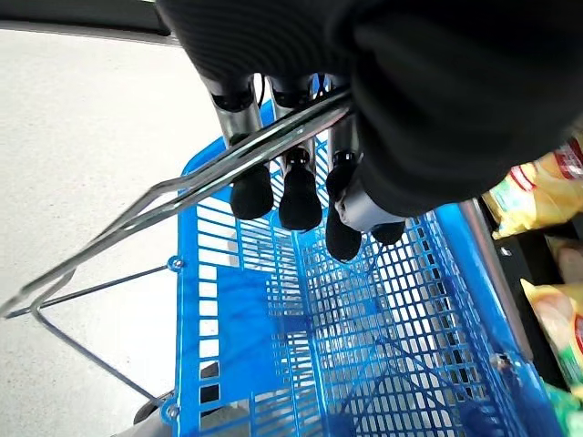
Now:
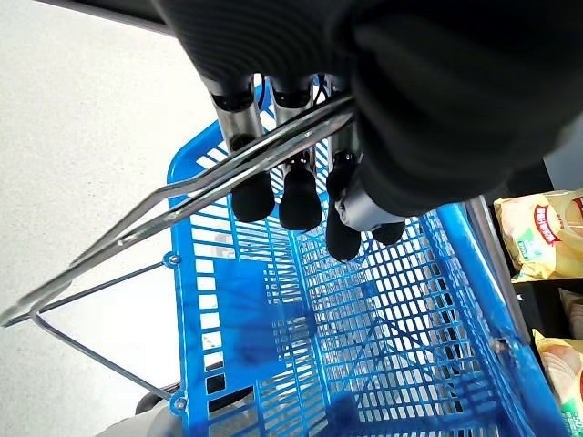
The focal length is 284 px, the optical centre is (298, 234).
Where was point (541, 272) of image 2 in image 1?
[523, 223]
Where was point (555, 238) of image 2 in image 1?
[531, 185]
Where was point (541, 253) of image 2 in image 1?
[519, 202]
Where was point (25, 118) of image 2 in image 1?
out of view
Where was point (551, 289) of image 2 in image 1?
[537, 237]
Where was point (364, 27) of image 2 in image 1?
on the gripper
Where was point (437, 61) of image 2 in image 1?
on the gripper
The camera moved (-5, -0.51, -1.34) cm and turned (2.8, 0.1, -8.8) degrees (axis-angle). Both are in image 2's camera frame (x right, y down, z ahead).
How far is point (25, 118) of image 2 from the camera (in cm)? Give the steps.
Match in image 1: out of view, so can't triangulate
Depth by eye ≈ 55.8 cm
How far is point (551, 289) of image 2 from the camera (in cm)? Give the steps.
Match in image 1: (537, 237)
Lens distortion: small
With the camera's turn undone = (537, 237) rotated by (-2.8, -0.1, 8.8) degrees = (533, 287)
Disparity in x = 533 − 551 = -18 px
Pixels from centre = 533 − 298 = 235 px
Depth = (focal length × move right − pixels from centre × move ahead) ÷ disparity = (284 × (-5) − 235 × (-1.34)) ÷ (-18) = (-1420 − (-314.9)) ÷ (-18) = -1105.1 ÷ (-18) = 61.4 cm
